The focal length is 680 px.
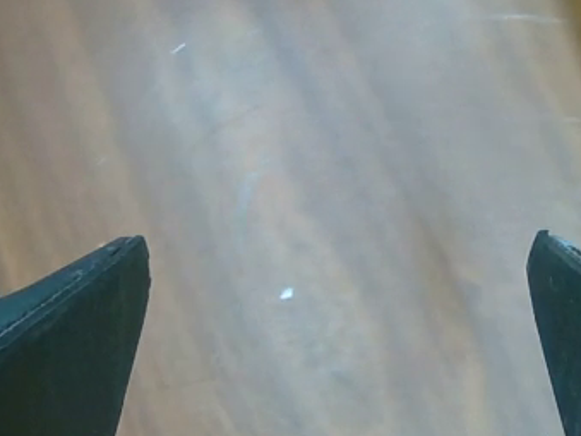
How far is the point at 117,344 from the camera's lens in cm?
13.4

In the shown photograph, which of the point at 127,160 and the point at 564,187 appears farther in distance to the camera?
the point at 127,160

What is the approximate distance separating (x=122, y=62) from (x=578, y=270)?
32.9 centimetres

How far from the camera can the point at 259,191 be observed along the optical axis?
37.2 cm

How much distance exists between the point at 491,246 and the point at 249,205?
0.430 ft

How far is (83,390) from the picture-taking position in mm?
118

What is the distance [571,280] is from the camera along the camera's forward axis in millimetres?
120

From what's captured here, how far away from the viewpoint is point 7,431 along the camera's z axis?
9.3 centimetres

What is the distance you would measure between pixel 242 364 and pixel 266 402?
2.4 centimetres

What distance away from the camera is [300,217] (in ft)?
1.20

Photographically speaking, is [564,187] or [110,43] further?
[110,43]

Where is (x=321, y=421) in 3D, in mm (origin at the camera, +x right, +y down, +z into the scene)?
(17, 106, 363)

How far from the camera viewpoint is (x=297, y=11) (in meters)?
0.37

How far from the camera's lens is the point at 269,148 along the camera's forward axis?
371 mm

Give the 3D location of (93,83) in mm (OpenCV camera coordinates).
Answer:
(-114, -79, 396)

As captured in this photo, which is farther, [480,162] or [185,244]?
[185,244]

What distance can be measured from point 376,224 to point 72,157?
0.590 ft

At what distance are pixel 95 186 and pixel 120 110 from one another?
0.05 metres

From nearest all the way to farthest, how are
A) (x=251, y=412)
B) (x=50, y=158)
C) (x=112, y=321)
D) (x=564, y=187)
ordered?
(x=112, y=321)
(x=564, y=187)
(x=251, y=412)
(x=50, y=158)

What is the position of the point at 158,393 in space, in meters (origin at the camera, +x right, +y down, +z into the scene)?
(-0.072, 0.096, 0.384)

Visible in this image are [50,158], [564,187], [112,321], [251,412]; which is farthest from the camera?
[50,158]

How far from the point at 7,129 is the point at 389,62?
228 mm

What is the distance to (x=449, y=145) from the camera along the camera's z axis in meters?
0.35
